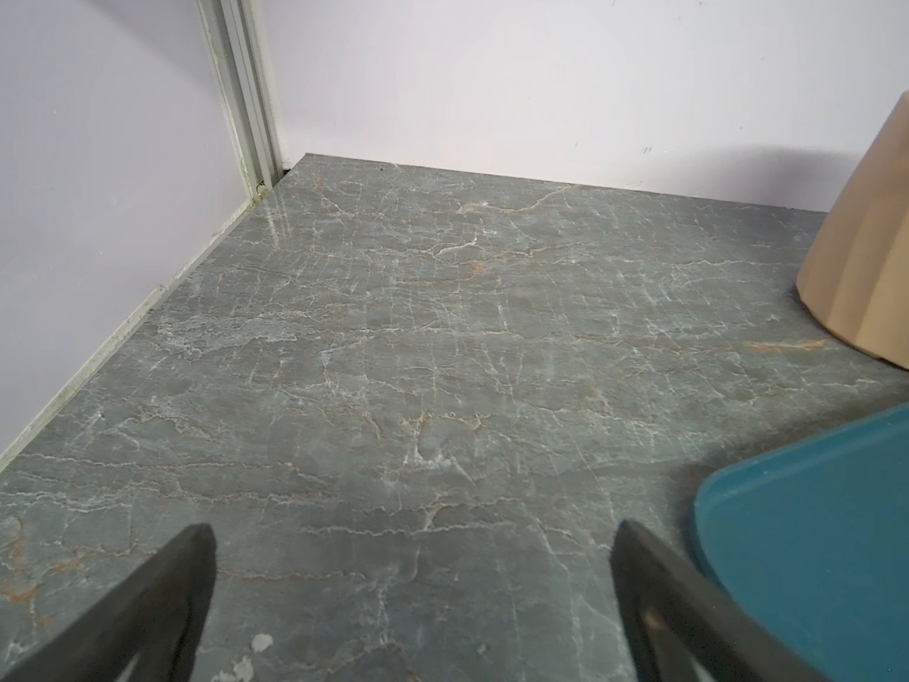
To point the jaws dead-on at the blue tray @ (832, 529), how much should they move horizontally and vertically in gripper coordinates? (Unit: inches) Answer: 7.5 in to the right, then 2.7 in down
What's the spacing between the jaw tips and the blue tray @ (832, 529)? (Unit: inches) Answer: roughly 8.3 in
